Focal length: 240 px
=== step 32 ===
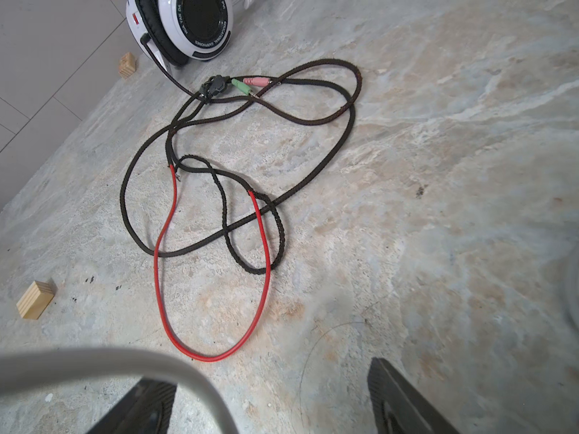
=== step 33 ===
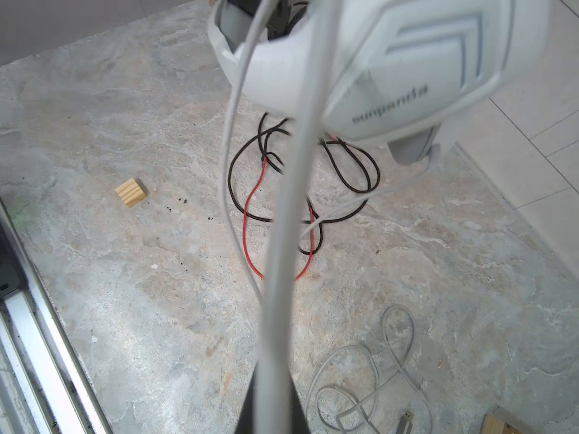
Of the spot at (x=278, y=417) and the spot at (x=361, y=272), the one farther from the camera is the spot at (x=361, y=272).
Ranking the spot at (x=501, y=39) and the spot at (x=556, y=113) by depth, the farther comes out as the spot at (x=556, y=113).
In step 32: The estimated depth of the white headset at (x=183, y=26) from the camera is 320 mm.
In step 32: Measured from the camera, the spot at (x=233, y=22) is 410 mm away.
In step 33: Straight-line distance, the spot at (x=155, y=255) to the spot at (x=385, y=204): 387 mm.
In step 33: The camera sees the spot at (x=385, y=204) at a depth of 450 mm.
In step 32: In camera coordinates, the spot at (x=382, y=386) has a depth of 78 mm.
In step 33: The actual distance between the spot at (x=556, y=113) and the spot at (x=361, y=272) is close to 380 mm.
